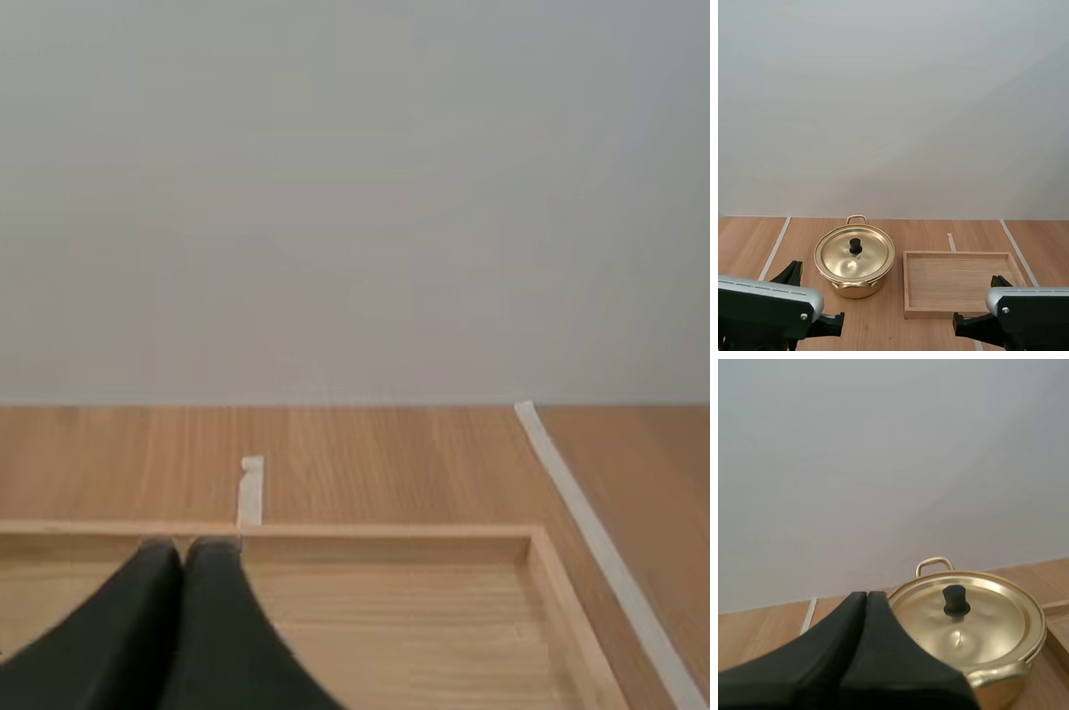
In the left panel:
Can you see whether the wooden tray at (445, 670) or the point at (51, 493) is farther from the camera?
the point at (51, 493)
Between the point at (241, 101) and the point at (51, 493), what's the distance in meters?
around 0.224 m
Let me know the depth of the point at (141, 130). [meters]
around 0.422 m
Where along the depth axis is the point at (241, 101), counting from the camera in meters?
around 0.421 m
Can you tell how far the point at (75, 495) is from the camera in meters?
around 0.406 m
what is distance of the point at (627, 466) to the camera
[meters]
around 0.457 m
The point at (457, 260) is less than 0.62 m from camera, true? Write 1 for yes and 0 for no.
1
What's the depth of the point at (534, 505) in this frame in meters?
around 0.420 m
